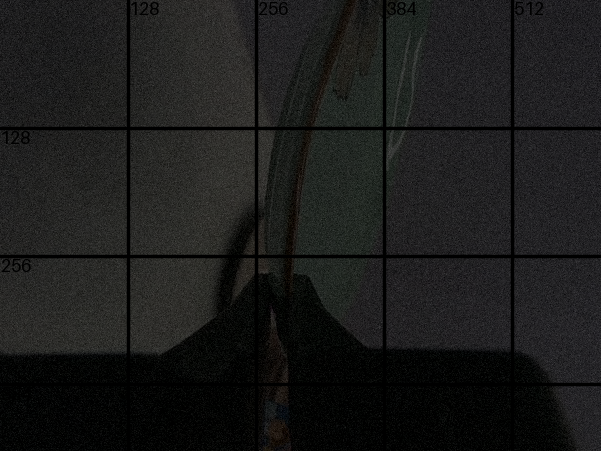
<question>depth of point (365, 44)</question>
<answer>Estimated at 13.5 centimetres.</answer>
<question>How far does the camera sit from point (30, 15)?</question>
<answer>Maybe 19.4 centimetres.</answer>
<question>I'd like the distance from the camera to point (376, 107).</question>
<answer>Approximately 16.4 centimetres.</answer>
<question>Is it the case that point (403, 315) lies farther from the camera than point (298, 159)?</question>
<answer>Yes.</answer>
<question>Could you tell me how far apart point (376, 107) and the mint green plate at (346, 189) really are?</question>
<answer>Looks like 3.5 centimetres.</answer>
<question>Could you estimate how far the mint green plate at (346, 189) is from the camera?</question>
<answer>About 16.9 centimetres from the camera.</answer>
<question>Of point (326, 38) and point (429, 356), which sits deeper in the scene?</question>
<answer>The more distant is point (326, 38).</answer>
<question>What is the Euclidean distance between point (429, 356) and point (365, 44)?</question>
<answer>Best guess: 12.3 centimetres.</answer>
